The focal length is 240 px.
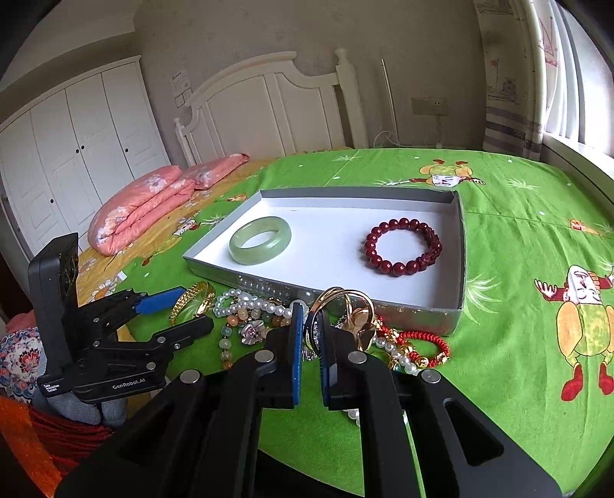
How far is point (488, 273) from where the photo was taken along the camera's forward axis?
0.167m

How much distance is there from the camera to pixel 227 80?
3.881 feet

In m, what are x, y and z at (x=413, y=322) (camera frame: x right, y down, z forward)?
(0.070, 0.046, 0.144)

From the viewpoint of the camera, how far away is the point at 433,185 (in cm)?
31.8

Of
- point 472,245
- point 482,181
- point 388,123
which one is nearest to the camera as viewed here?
point 472,245

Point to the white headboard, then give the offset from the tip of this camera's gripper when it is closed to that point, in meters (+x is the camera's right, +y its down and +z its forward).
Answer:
(269,99), offset (-0.236, -0.961, 1.054)

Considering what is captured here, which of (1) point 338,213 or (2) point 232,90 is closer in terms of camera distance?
(1) point 338,213

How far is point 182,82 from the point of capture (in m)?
1.371

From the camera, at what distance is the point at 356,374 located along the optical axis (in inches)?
2.77

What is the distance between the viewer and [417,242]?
0.726 ft

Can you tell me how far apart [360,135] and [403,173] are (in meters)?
0.879

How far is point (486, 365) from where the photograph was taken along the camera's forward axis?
11.0cm

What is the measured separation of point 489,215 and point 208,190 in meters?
1.352

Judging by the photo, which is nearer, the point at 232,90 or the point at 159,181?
the point at 159,181

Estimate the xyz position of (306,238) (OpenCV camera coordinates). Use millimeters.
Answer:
(-3, -17, 277)

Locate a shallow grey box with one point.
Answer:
(459,245)

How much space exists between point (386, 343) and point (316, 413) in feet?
0.218

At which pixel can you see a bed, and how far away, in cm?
(510, 245), 18.1 cm

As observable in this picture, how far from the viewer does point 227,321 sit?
0.186 metres

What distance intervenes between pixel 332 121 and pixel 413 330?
1247 mm
